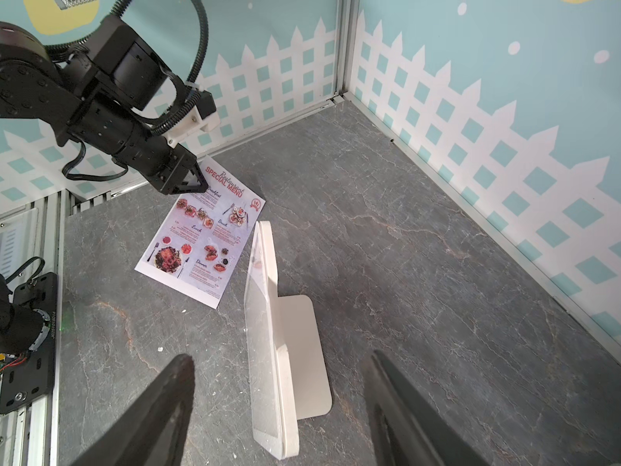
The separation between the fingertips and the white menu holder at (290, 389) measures 0.093 m.
